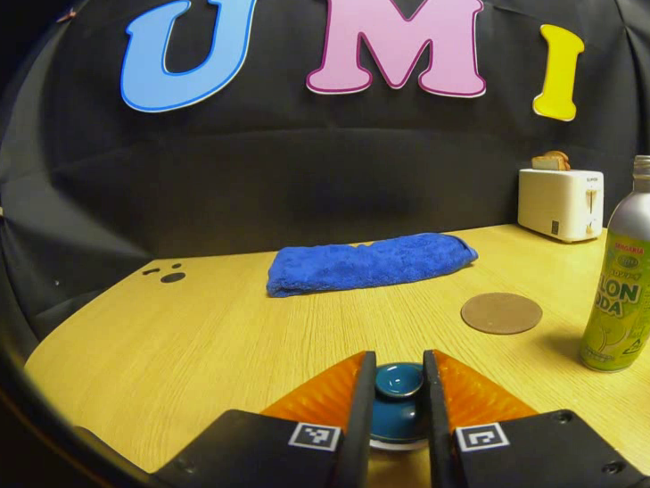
Prompt: Which one's further back, pixel column 390, row 115 or pixel column 304, row 395?
Response: pixel column 390, row 115

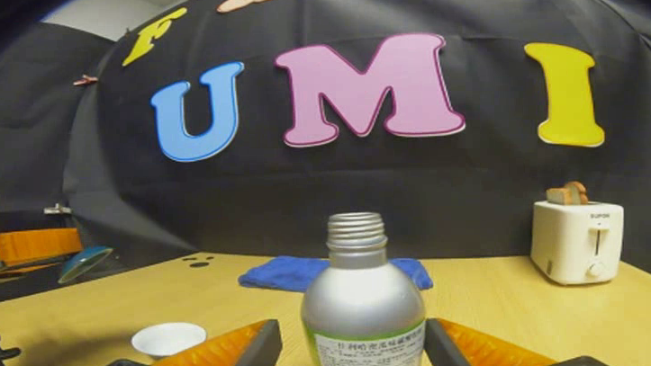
Prompt: Which one's further back, pixel column 174, row 114 or pixel column 474, row 153?
Response: pixel column 174, row 114

